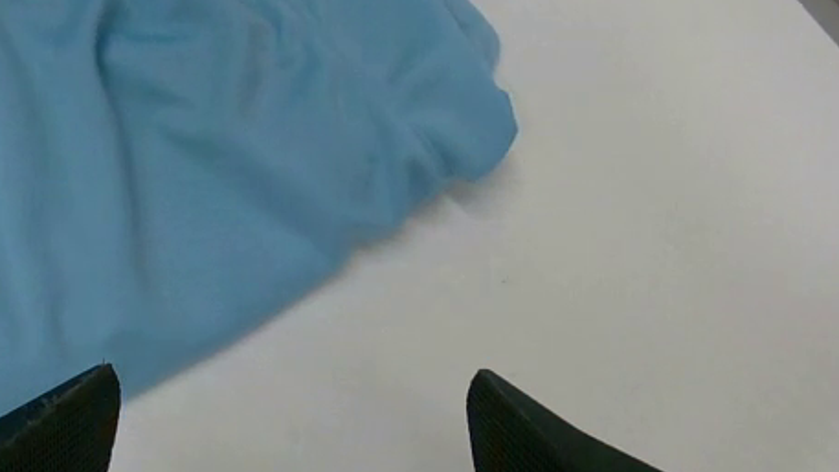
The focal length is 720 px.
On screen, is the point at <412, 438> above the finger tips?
No.
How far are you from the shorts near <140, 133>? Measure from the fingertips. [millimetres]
About 177mm from the shorts near <140, 133>.
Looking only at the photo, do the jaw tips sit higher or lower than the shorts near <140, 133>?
In the photo, the jaw tips appear lower than the shorts near <140, 133>.
